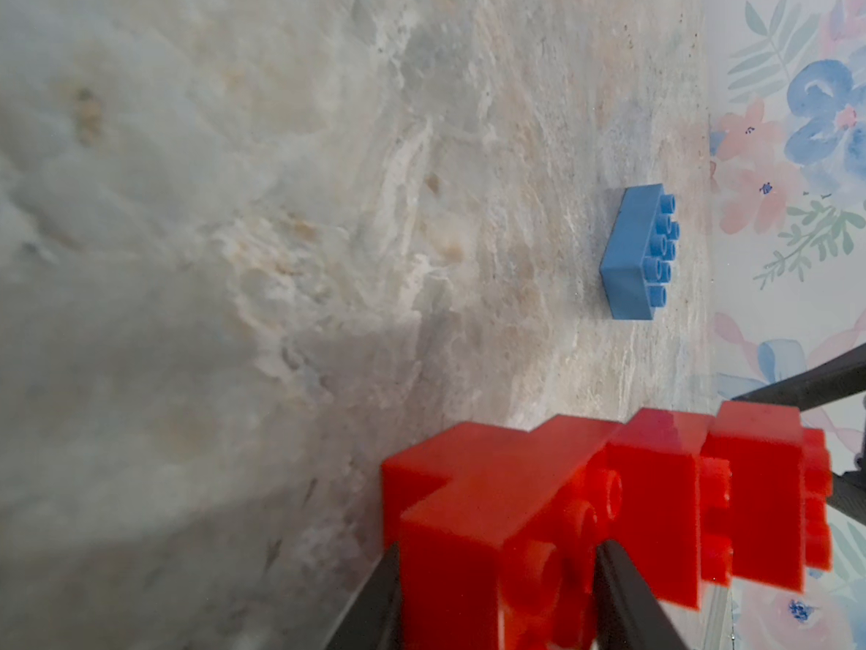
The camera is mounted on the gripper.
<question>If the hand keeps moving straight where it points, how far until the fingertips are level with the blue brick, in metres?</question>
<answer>The approach-axis offset between the TCP and the blue brick is 0.133m.</answer>
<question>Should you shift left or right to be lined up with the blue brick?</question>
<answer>To line up with the blue brick, the gripper must shift right.</answer>
